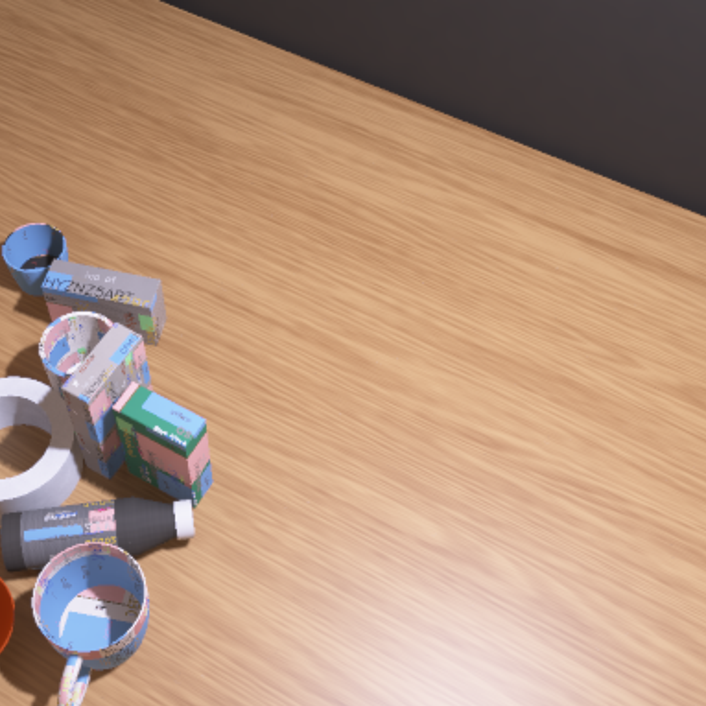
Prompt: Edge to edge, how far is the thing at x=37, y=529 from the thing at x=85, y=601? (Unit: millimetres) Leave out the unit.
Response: 9

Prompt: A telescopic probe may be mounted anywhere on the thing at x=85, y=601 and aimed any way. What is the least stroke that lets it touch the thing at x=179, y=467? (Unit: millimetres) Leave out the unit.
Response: 78

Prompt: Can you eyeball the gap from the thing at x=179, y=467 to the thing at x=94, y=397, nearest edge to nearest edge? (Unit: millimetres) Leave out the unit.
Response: 8

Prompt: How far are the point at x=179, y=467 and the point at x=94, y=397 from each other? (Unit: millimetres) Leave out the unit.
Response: 87

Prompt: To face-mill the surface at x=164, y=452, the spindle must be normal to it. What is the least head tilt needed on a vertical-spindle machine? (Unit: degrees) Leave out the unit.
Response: 90

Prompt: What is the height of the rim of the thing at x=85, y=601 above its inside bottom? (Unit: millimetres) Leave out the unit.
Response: 66

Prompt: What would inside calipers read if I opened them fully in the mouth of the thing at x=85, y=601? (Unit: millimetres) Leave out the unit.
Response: 78

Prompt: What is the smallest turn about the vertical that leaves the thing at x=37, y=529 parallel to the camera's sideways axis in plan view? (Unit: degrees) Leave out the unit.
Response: 10

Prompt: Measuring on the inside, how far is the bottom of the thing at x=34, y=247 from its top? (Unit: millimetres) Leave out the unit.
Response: 39

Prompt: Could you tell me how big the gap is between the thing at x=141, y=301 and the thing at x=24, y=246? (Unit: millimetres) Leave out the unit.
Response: 8

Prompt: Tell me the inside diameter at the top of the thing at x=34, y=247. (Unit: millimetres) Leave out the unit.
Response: 53

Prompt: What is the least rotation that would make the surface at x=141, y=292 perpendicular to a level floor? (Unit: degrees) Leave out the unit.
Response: 90

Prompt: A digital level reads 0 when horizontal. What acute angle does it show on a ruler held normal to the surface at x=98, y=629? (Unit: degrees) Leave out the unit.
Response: 90

